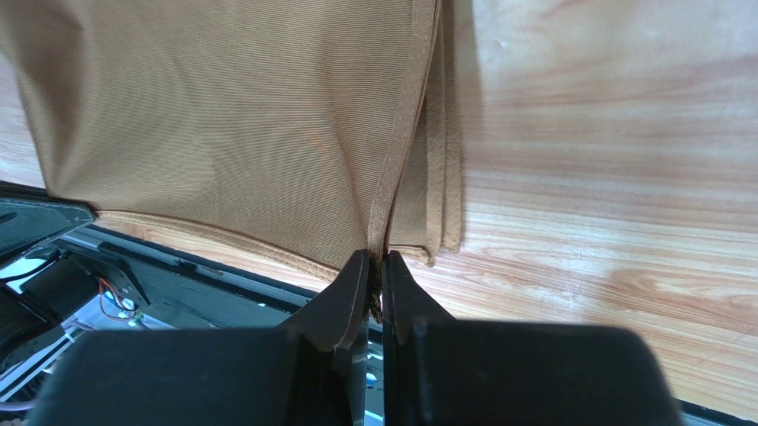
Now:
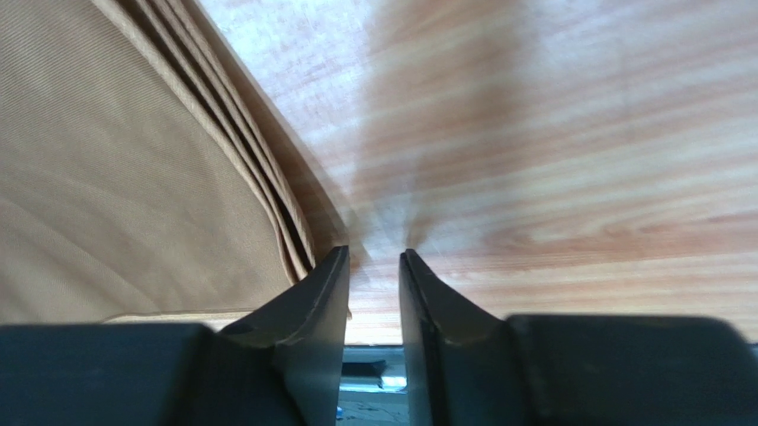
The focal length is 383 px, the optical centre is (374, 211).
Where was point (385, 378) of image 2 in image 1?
hidden
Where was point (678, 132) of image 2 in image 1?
out of view
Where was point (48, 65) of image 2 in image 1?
[316, 20]
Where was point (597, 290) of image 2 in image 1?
[689, 346]
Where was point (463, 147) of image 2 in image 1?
[642, 193]
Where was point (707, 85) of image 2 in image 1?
out of view
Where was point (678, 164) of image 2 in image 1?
out of view
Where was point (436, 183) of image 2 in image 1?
[598, 214]
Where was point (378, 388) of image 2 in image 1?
hidden
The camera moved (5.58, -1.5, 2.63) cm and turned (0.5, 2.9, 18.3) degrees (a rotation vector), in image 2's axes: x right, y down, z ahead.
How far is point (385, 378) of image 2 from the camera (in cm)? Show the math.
Match in image 1: hidden, so can't triangulate
Depth by eye ≈ 24.2 cm
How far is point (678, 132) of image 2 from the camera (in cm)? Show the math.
Match in image 1: out of view, so can't triangulate
Depth by eye ≈ 9.8 cm
